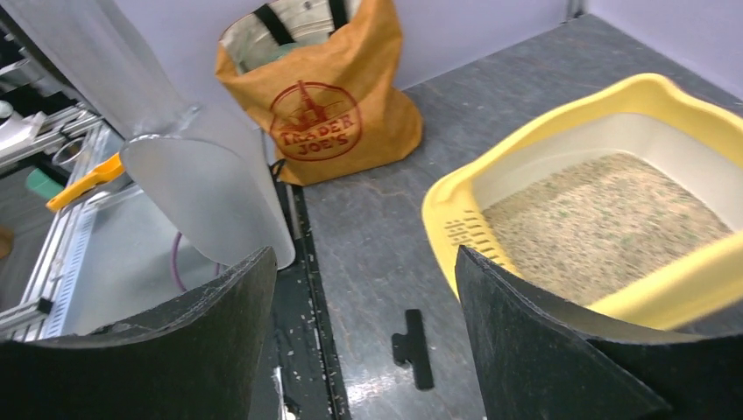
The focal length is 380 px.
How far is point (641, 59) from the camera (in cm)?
68.4
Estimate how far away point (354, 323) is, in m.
0.53
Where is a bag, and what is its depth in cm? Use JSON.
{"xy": [318, 96], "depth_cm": 59.4}
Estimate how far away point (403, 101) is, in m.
0.67
